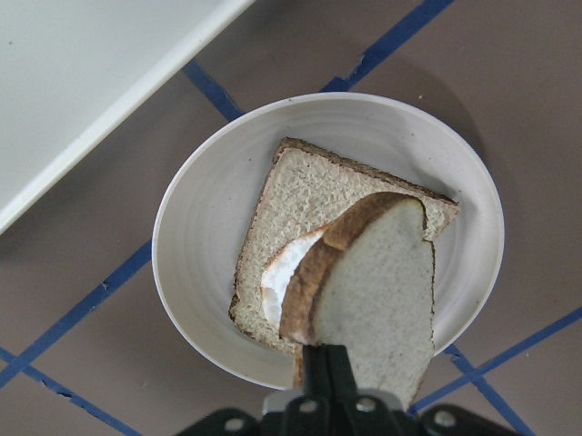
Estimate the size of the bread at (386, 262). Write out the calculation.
True span ≈ 6.5 cm
Edges: (347, 348), (416, 199)
Span in the image = √((416 - 347)² + (348 - 199)²) = 164 px
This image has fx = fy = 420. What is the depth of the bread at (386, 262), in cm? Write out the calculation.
Distance from the camera = focal length · true span / span in the image = 420 · 6.5 / 164 = 16.6 cm
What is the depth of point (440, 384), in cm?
32.4
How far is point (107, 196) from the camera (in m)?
0.244
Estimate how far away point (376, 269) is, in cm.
16.3
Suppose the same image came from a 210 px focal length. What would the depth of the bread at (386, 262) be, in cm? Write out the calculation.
Distance from the camera = focal length · true span / span in the image = 210 · 6.5 / 164 = 8.3 cm
